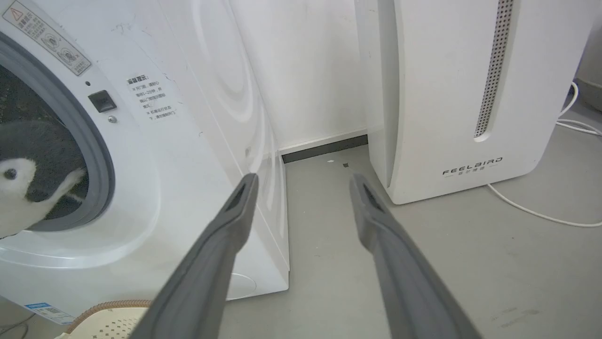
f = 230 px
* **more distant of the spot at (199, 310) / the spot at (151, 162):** the spot at (151, 162)
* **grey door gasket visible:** true
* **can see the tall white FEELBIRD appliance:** true
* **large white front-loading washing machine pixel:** (188, 165)
